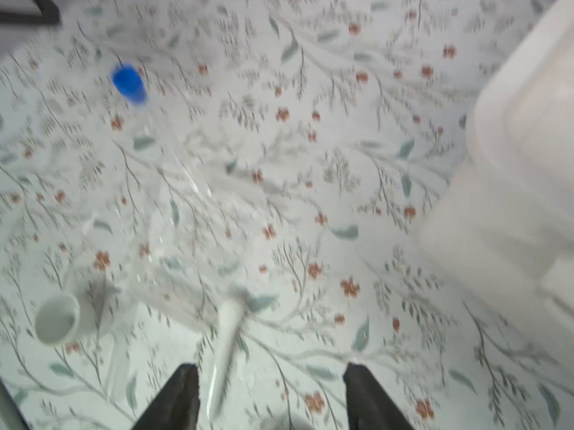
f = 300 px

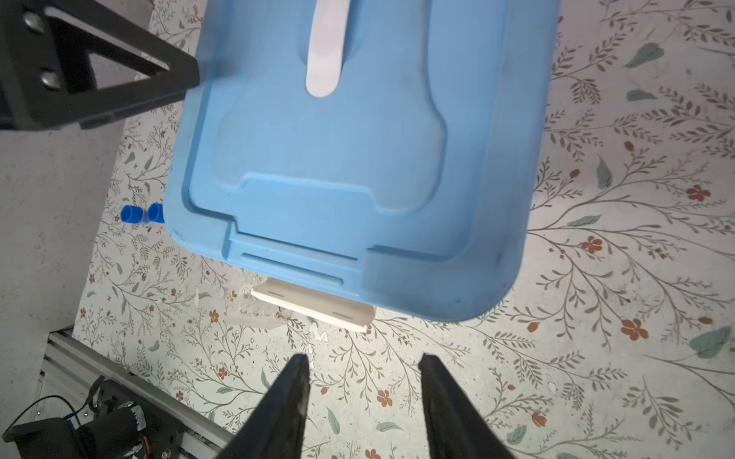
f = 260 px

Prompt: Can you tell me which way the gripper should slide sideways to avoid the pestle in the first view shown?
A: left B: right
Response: B

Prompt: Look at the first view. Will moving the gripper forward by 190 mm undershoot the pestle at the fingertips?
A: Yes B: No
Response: B

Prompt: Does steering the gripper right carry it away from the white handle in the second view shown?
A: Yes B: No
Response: A

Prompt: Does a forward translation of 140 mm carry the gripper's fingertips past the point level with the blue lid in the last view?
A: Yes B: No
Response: A

